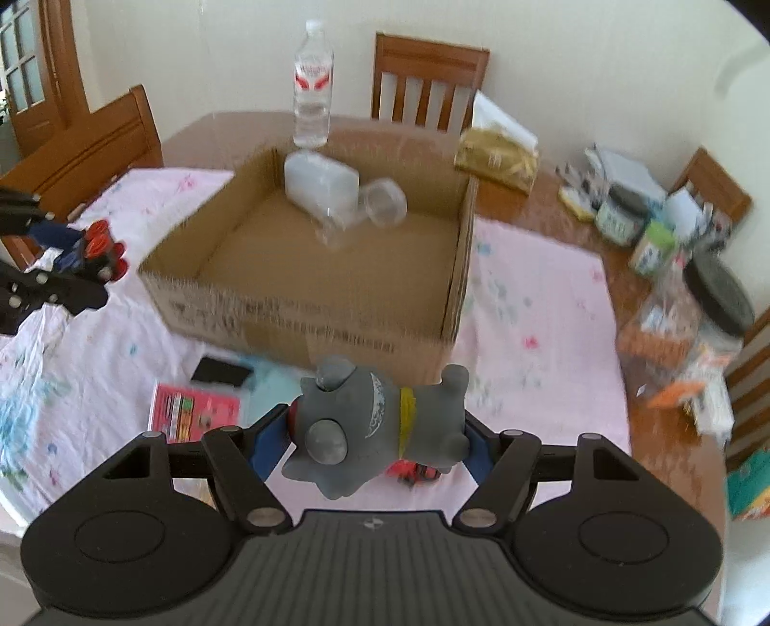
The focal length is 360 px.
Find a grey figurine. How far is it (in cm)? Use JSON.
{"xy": [351, 422], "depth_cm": 11.2}
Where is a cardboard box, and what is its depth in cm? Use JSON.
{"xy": [244, 277], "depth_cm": 32.7}
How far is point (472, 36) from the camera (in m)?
0.866
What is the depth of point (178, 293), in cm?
24.2
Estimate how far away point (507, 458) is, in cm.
7.9
